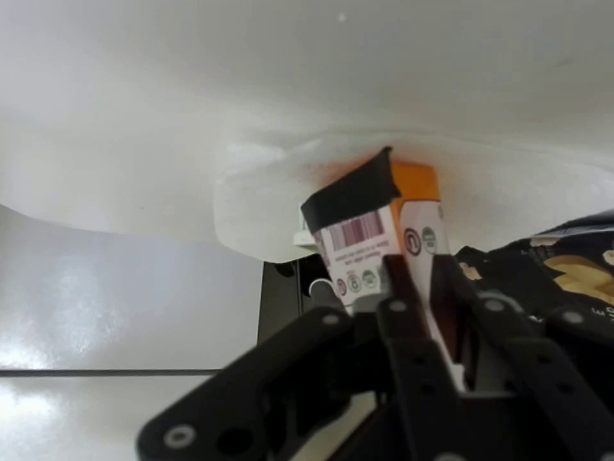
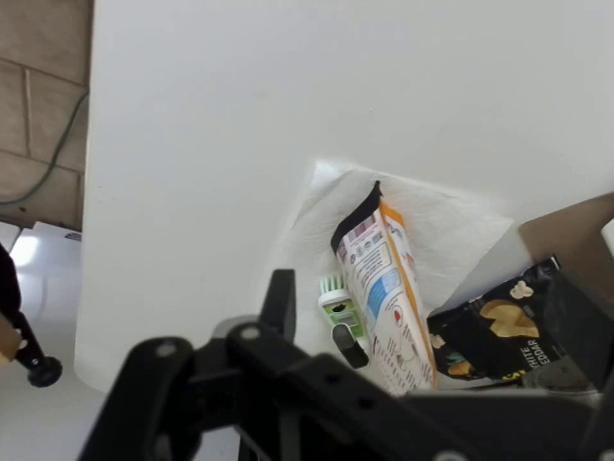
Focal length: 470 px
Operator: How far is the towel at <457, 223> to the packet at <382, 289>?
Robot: around 119 mm
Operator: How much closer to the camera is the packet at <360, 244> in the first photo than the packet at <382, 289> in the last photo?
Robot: 151 mm
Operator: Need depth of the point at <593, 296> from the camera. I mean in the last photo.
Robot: around 131 mm
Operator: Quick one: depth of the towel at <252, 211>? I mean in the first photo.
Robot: around 304 mm
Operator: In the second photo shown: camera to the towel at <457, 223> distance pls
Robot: around 408 mm
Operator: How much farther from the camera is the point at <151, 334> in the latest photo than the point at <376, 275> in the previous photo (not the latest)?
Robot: 402 mm
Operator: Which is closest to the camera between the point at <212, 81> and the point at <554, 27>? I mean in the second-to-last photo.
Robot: the point at <554, 27>
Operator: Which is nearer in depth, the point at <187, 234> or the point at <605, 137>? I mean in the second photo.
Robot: the point at <605, 137>
